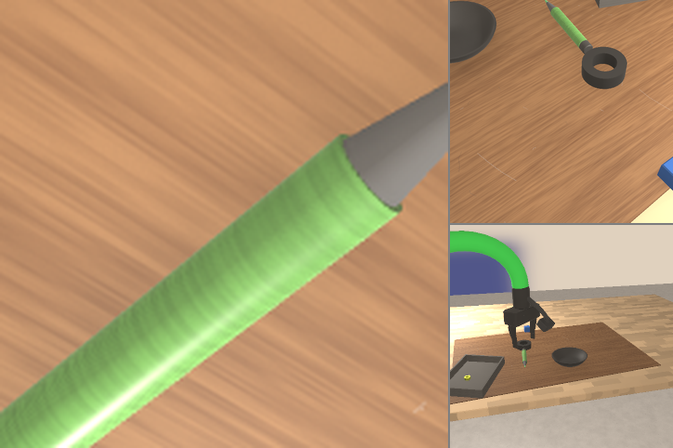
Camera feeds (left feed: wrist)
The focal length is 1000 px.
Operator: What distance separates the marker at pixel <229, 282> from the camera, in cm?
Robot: Roughly 15.8 centimeters from the viewpoint.
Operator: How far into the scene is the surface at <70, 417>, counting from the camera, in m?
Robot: About 0.172 meters.
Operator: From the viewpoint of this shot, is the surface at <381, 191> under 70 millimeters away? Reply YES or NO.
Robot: NO.
